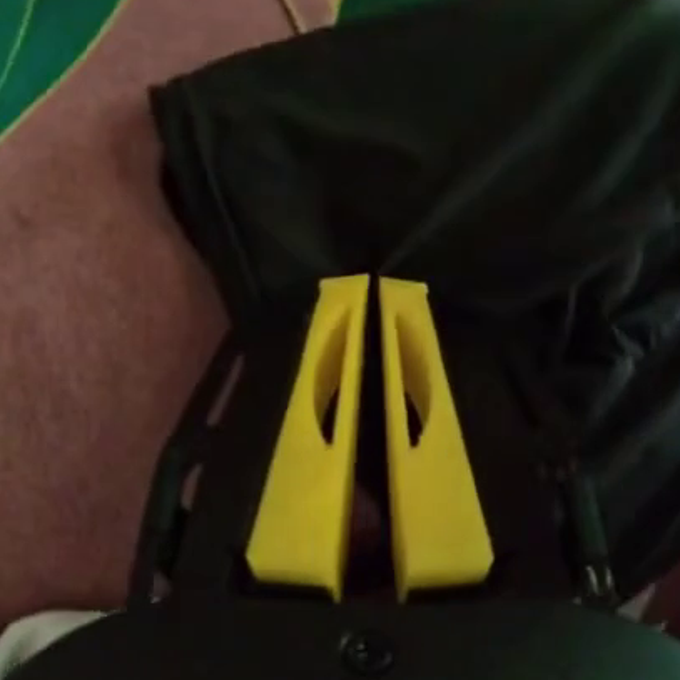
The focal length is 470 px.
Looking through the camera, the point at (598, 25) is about 20.9 centimeters away.
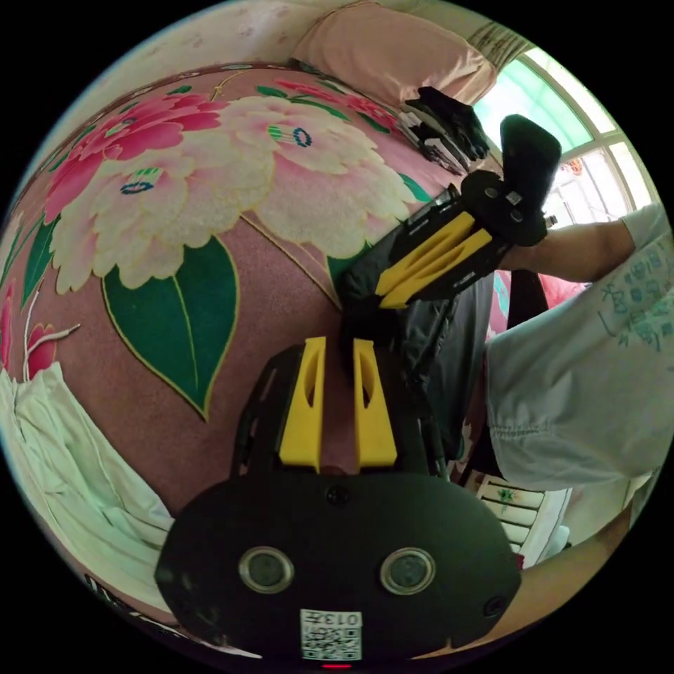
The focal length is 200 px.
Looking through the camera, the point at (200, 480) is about 14.3 centimeters away.
